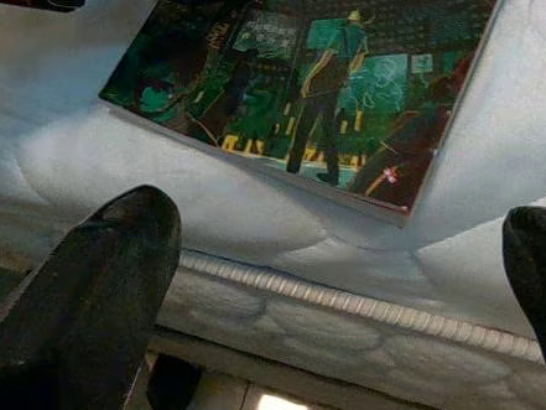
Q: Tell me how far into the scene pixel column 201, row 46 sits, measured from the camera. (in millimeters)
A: It's roughly 216 millimeters from the lens.
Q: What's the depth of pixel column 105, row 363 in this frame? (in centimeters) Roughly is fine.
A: 7 centimeters, roughly.
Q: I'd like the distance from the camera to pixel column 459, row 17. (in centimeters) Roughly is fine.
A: 19 centimeters.
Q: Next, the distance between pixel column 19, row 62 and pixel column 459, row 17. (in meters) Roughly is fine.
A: ~0.20 meters
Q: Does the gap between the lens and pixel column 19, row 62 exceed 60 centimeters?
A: no
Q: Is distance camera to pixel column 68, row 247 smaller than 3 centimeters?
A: no
